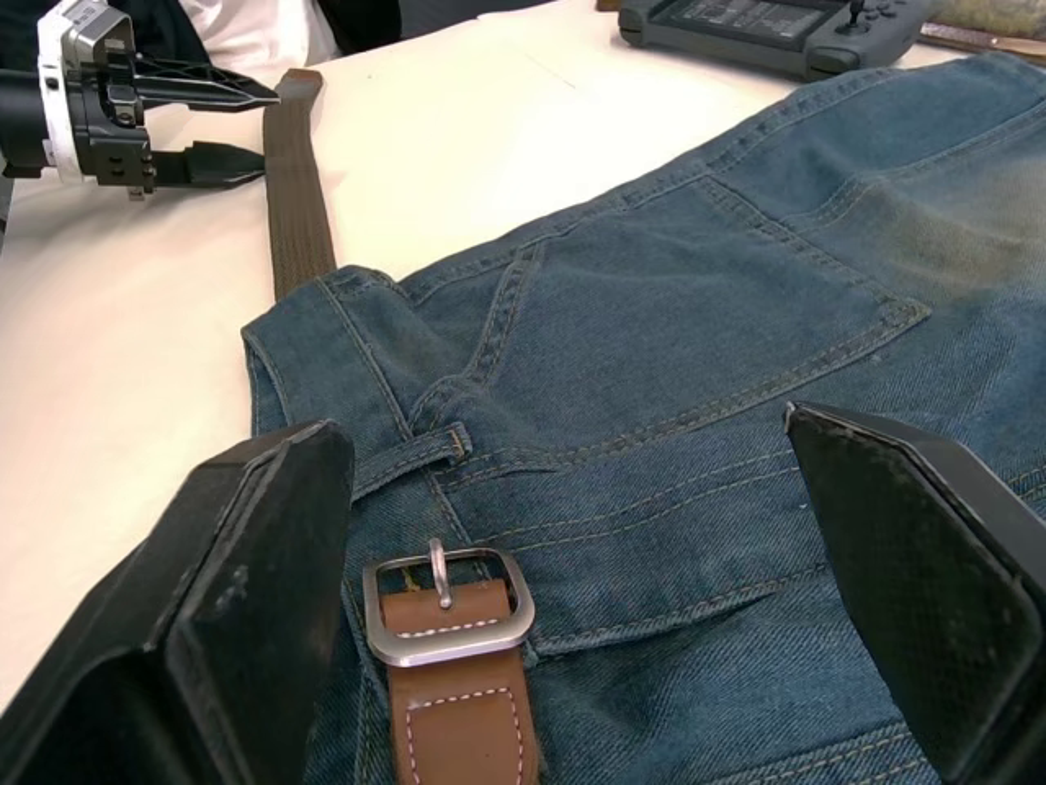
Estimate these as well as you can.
Question: If a horizontal line sweeps down the photo from its top edge, which would it touch first, the buckle at <404, 650> or the strap at <299, 233>?
Answer: the strap

Question: If someone blew on the strap at <299, 233> from the side facing the middle of the photo, which way would it drift in the image, right or left?
Answer: left

